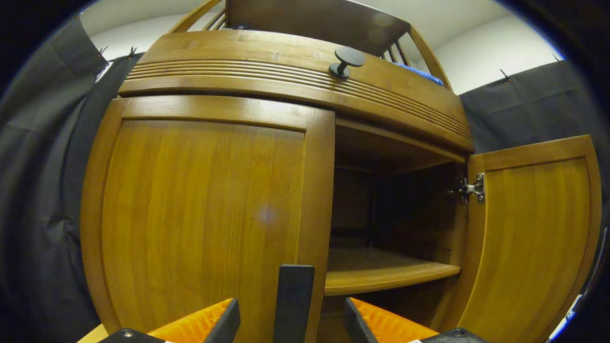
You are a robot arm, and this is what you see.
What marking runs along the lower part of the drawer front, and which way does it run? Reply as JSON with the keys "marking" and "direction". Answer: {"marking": "parallel grooves", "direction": "horizontal"}
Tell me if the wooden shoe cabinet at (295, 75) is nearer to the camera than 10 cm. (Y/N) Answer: N
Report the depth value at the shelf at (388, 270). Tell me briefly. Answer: Estimated at 27.3 cm.
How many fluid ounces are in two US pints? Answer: 32 fluid ounces
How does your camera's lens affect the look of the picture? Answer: The wide-angle lens bends straight edges into curves and leaves dark, rounded corners.
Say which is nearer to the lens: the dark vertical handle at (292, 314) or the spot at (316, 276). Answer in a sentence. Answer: I'd say the dark vertical handle at (292, 314).
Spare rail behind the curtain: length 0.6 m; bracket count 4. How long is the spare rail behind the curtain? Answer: 0.6 m
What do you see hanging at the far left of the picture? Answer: Dark fabric or curtain
